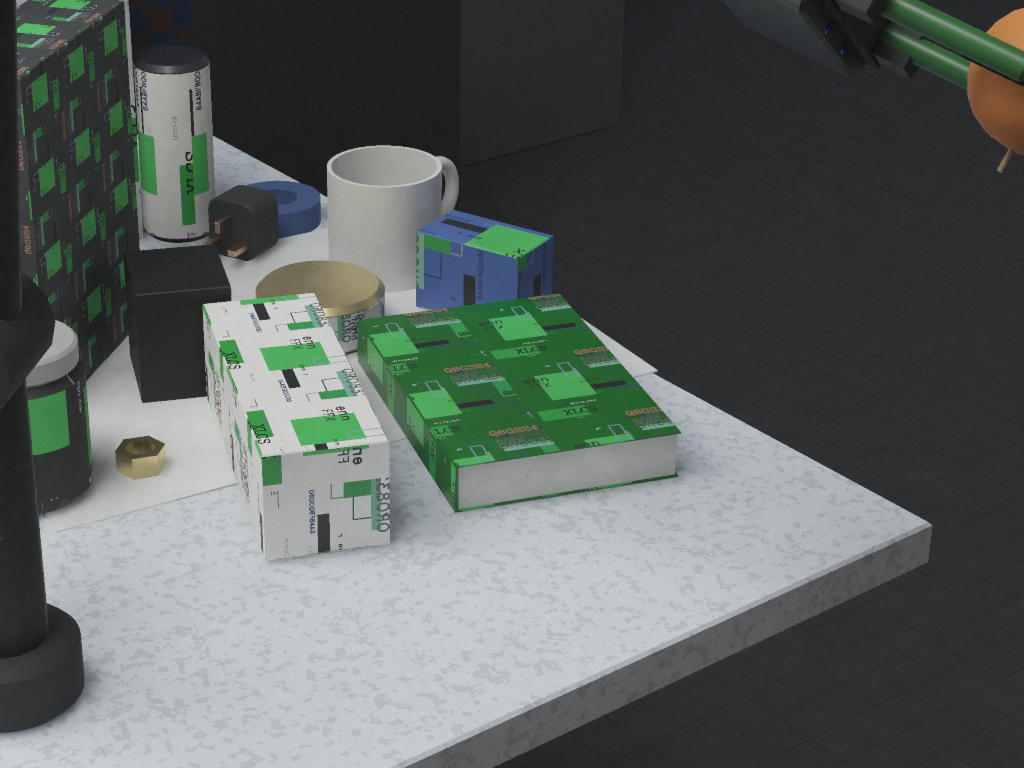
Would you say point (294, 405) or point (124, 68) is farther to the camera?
point (124, 68)

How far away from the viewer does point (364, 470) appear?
1.17m

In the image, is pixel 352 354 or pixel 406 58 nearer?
pixel 352 354

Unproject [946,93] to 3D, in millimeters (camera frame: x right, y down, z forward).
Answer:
(826, -552, 4118)

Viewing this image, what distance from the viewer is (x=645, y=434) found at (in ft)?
4.13

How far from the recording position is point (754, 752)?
7.406 feet

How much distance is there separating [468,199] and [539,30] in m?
0.34

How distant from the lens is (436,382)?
1312 millimetres

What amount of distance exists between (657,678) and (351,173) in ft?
1.76

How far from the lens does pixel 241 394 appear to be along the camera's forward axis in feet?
3.99

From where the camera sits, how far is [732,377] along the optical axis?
3030 mm

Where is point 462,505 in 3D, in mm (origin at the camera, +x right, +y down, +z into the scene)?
(-28, 69, 1235)

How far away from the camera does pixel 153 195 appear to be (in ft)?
5.10

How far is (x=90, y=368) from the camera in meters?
1.37

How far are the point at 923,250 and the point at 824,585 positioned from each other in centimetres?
232.6

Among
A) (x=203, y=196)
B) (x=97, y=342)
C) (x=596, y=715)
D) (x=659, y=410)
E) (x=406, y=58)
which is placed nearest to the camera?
(x=596, y=715)

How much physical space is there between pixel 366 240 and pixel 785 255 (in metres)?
2.01
